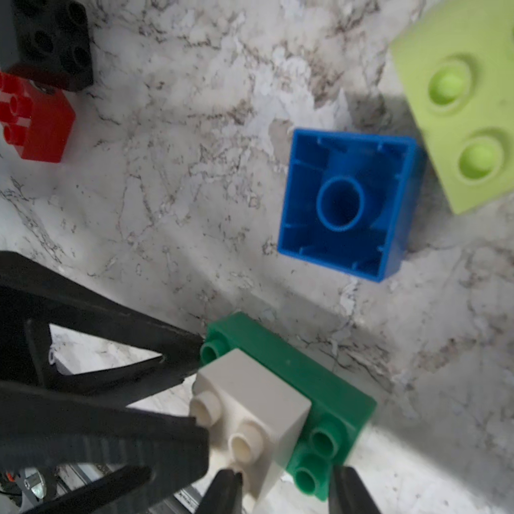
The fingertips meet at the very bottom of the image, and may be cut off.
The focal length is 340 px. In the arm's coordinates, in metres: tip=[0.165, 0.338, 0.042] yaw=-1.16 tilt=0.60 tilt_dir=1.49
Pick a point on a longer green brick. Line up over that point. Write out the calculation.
Longer green brick: pixel (320, 375)
Going straight down, the gripper lands at: (279, 491)
Offset right in the picture ≈ 0.000 m
Offset up in the picture ≈ 0.023 m
Picture right, in the arm's axes = (cos(yaw), sin(yaw)) = (cos(-1.16), sin(-1.16)) = (0.399, -0.917)
Picture up, in the arm's axes = (-sin(yaw), cos(yaw)) = (0.917, 0.399)
Move = offset right · picture right + offset up · picture up = 0.000 · (0.399, -0.917) + 0.023 · (0.917, 0.399) = (0.021, 0.009) m
Goal = tip + move = (0.165, 0.338) + (0.021, 0.009) = (0.186, 0.347) m
Length of the move = √(0.021² + 0.009²) = 0.023 m
Lined up to begin with (within 0.02 m)? 0.023 ≥ 0.02, so no
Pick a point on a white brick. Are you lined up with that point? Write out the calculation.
White brick: pixel (252, 400)
Going straight down, the gripper lands at: (279, 491)
Offset right in the picture ≈ -0.008 m
Offset up in the picture ≈ 0.023 m
Picture right, in the arm's axes = (cos(yaw), sin(yaw)) = (cos(-1.16), sin(-1.16)) = (0.399, -0.917)
Picture up, in the arm's axes = (-sin(yaw), cos(yaw)) = (0.917, 0.399)
Move = offset right · picture right + offset up · picture up = -0.008 · (0.399, -0.917) + 0.023 · (0.917, 0.399) = (0.018, 0.017) m
Goal = tip + move = (0.165, 0.338) + (0.018, 0.017) = (0.183, 0.355) m
Length of the move = √(0.018² + 0.017²) = 0.025 m
Lined up (within 0.02 m)? 0.025 ≥ 0.02, so no
